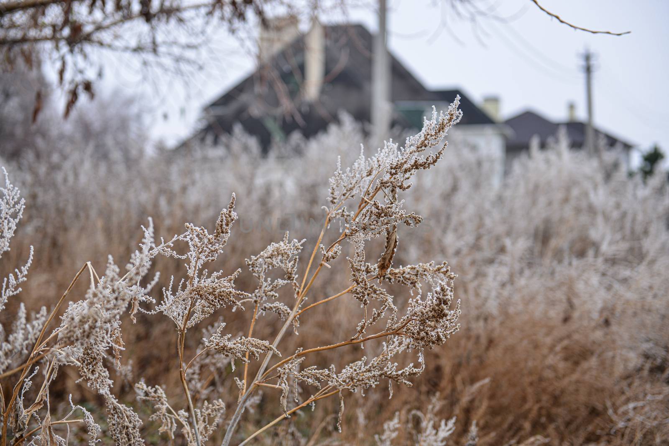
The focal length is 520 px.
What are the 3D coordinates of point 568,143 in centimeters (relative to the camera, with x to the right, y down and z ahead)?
(387, -131, 864)

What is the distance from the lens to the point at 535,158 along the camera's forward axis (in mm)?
7625

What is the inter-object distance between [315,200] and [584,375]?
3.49 m

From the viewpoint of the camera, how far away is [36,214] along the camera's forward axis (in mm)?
4961

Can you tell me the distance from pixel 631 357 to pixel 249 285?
272cm

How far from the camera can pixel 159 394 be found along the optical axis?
122 cm

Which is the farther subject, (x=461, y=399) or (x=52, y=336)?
(x=461, y=399)

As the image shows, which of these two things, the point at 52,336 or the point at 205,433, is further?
the point at 205,433

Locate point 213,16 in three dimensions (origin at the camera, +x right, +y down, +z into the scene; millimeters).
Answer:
(-737, -1255, 3164)

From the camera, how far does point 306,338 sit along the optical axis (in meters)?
3.75

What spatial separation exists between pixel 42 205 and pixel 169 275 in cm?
203

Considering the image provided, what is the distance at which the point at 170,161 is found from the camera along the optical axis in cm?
601

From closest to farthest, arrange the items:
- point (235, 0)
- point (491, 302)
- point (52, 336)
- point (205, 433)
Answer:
point (52, 336) < point (205, 433) < point (235, 0) < point (491, 302)

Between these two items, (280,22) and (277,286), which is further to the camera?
(280,22)

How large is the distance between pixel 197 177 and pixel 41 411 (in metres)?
3.13

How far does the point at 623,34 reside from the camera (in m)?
1.40

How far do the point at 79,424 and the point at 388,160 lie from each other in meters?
2.56

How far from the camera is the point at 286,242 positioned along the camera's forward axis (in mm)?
1282

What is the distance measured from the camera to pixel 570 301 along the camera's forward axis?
11.5ft

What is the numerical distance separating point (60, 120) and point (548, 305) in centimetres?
1544

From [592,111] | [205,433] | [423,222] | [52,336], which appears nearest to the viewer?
[52,336]

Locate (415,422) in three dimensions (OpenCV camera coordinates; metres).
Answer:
(0.45, 1.12, 2.92)

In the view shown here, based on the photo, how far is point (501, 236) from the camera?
5367 mm
